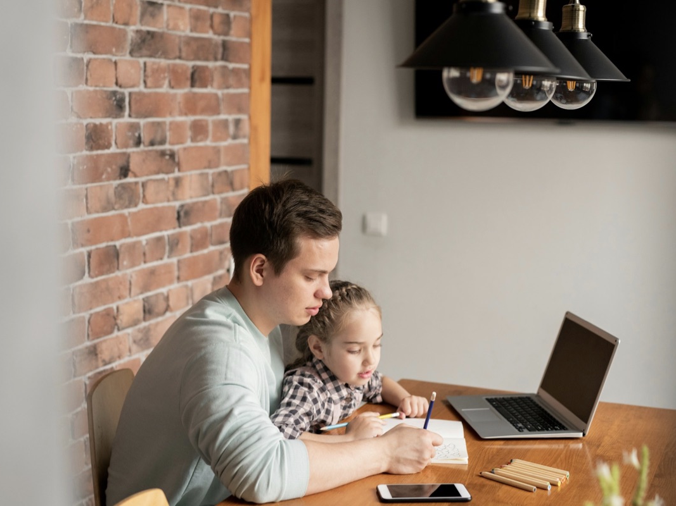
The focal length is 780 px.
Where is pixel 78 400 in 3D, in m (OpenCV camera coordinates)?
(-0.69, 0.39, 2.06)

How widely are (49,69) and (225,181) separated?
253 centimetres

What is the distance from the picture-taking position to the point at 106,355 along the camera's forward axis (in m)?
2.20

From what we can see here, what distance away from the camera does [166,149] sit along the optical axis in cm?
241

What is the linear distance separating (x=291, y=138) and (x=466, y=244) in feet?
3.24

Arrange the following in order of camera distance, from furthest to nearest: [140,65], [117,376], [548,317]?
[548,317], [140,65], [117,376]

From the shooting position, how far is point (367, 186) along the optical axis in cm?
337

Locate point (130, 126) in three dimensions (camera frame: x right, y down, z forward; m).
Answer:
(-0.60, -0.36, 2.24)

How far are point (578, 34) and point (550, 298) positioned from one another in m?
1.83

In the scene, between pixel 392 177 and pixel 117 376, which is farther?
pixel 392 177

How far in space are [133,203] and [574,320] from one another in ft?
4.13

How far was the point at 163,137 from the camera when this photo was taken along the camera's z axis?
239 centimetres

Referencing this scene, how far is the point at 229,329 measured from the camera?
1442 mm

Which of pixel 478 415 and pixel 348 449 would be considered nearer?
pixel 348 449

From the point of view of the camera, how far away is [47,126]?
25 cm

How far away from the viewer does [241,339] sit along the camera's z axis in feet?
4.76

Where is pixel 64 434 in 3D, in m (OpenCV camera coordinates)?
(-0.09, 0.06, 0.26)

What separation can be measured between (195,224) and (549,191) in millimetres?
1432

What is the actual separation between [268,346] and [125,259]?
0.75 metres

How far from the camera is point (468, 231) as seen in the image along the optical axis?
10.7 ft

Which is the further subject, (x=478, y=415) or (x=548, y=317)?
(x=548, y=317)

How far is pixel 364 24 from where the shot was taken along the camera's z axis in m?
3.30

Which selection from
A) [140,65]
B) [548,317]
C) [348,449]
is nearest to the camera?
[348,449]
